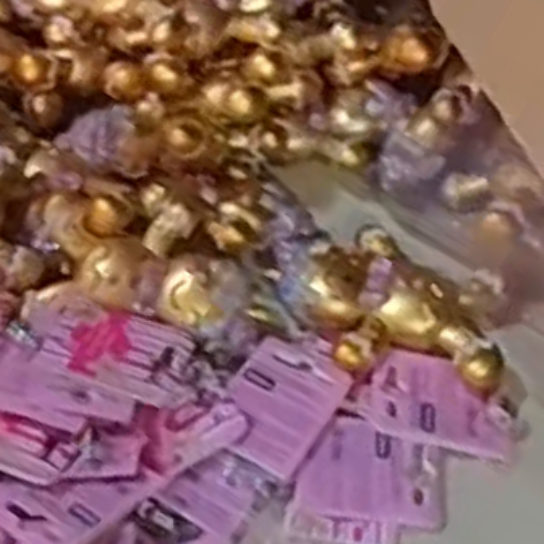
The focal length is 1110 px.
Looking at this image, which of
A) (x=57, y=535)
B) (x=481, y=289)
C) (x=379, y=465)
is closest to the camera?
(x=57, y=535)

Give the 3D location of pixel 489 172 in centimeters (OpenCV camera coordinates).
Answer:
(11.1, -5.1, 57.3)

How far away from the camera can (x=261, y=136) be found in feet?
1.886

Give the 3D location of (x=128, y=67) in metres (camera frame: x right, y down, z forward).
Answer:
(-0.078, -0.111, 0.592)

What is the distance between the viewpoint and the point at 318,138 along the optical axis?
611 millimetres

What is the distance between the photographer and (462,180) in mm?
584

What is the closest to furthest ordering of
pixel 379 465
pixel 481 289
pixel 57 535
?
pixel 57 535, pixel 379 465, pixel 481 289

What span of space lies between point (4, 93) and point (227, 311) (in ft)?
0.616

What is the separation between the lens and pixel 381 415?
0.507 m

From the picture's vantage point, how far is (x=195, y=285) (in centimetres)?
52.5

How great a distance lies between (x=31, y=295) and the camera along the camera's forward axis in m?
0.522

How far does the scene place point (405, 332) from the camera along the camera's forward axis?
52.8 cm

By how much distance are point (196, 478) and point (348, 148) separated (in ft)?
0.669

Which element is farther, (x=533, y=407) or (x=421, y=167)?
(x=421, y=167)

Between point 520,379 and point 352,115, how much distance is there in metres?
0.171

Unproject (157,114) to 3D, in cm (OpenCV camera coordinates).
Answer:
(-6.1, -8.4, 58.5)

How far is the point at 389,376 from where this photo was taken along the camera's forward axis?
525 mm

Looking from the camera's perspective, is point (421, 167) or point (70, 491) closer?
point (70, 491)

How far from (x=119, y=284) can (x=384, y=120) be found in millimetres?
182

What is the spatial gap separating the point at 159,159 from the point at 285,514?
183 mm

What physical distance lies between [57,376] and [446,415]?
0.572ft

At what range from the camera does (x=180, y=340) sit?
512 millimetres

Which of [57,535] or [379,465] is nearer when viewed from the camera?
[57,535]
